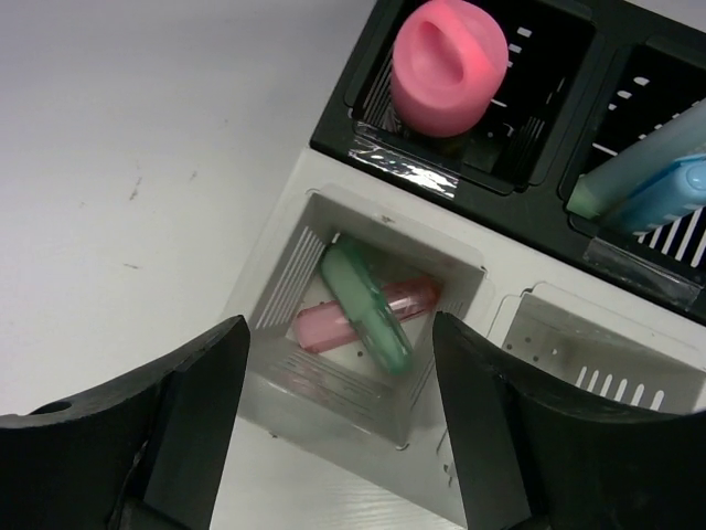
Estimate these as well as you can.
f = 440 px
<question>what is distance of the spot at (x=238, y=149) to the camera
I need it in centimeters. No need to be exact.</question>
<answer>Roughly 31cm</answer>
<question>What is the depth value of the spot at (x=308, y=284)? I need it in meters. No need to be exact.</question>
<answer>Roughly 0.26m</answer>
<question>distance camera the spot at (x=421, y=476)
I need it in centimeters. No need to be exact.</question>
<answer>Roughly 16cm</answer>
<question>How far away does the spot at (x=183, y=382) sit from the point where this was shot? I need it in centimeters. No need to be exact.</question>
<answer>Roughly 9cm</answer>
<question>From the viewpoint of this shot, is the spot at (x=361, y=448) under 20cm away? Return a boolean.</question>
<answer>True</answer>
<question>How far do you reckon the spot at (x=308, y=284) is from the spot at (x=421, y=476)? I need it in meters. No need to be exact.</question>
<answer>Roughly 0.13m</answer>
